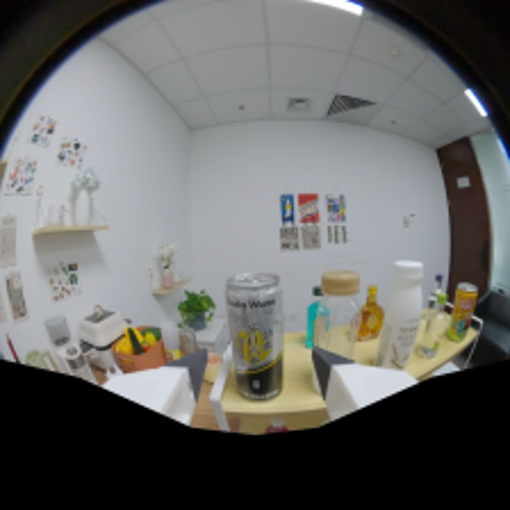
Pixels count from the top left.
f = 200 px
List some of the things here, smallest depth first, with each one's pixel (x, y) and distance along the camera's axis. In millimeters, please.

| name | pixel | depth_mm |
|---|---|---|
| silver black beverage can | [253, 301] | 165 |
| white bottle | [401, 322] | 166 |
| clear bottle wooden cap | [335, 283] | 169 |
| clear glass bottle | [338, 315] | 171 |
| amber glass bottle | [372, 315] | 277 |
| teal bottle | [313, 308] | 292 |
| fruit basket | [153, 356] | 576 |
| white bottle | [169, 331] | 631 |
| white flower vase | [167, 276] | 1327 |
| green potted plant | [196, 310] | 1341 |

